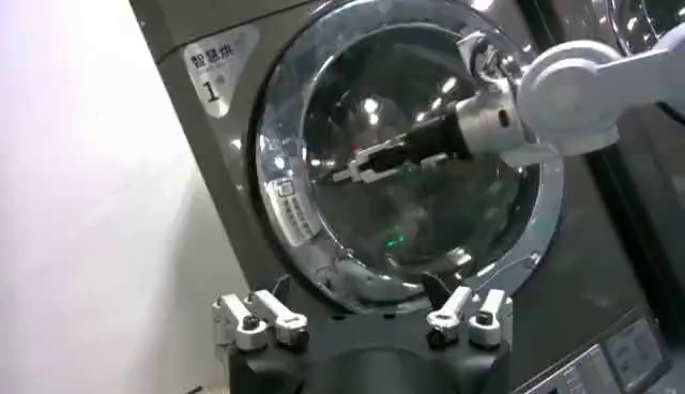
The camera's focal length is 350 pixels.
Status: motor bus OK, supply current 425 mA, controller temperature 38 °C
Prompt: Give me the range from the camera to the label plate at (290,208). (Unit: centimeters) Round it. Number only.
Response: 51

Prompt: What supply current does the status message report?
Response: The reported supply current is 425 mA.

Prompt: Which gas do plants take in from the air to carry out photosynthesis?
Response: Plants take in carbon dioxide for photosynthesis.

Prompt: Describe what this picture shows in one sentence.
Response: A pale robot arm with a dark gripper reaches in front of the round glass door of a dark grey laundry machine, with another gripper's jaws visible at the bottom edge.

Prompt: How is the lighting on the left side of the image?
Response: Very bright and washed out

